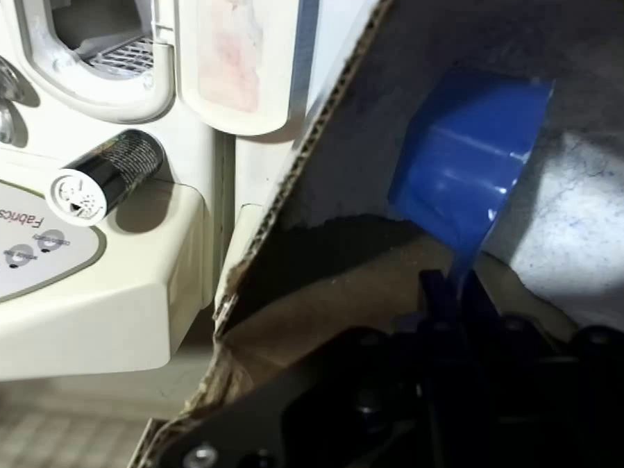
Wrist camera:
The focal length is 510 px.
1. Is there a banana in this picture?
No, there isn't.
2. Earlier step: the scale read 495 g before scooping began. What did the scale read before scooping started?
495 g
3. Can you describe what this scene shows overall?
A dark gripper at the bottom holds a blue plastic scoop over or inside an open cardboard container. To the left is an off-white plastic appliance or play set with a small control panel. A dark cylindrical container with a white, perforated-looking end lies on it.
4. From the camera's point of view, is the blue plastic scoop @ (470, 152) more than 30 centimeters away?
No
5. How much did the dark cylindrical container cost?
The photo can't show what the container cost.
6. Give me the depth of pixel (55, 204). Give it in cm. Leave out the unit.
36.1
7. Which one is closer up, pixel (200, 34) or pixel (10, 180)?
pixel (200, 34)
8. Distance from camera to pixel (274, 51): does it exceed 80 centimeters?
No
